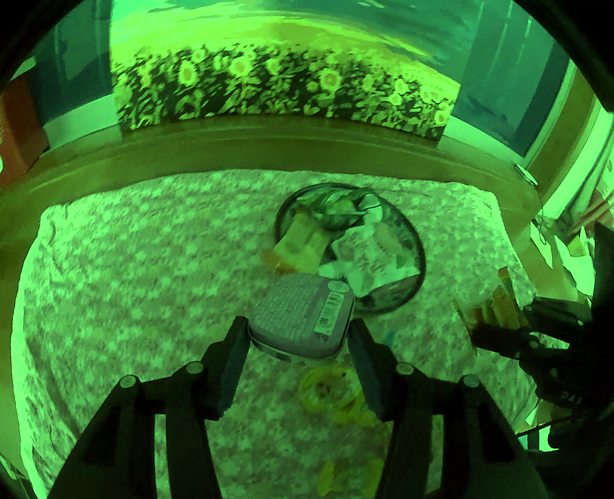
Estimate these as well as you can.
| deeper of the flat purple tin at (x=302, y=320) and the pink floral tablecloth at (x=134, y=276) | The pink floral tablecloth |
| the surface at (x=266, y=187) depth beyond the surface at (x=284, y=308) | 15.8 cm |
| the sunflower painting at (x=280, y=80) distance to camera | 22.0 cm |
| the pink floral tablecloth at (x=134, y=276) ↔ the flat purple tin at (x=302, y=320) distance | 19.2 cm |
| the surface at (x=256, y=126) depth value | 23.8 cm |
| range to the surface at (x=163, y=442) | 12.0 cm |
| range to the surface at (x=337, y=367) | 17.3 cm |
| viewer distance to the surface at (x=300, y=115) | 26.5 cm |
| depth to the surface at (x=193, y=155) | 23.6 cm |
